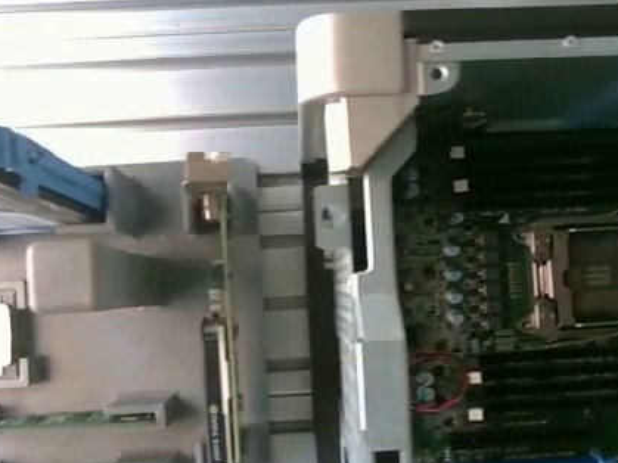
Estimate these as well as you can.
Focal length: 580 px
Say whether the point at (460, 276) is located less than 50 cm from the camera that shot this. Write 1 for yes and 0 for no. 1
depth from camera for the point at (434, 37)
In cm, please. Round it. 22 cm
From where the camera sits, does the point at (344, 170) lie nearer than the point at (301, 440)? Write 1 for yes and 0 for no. 1
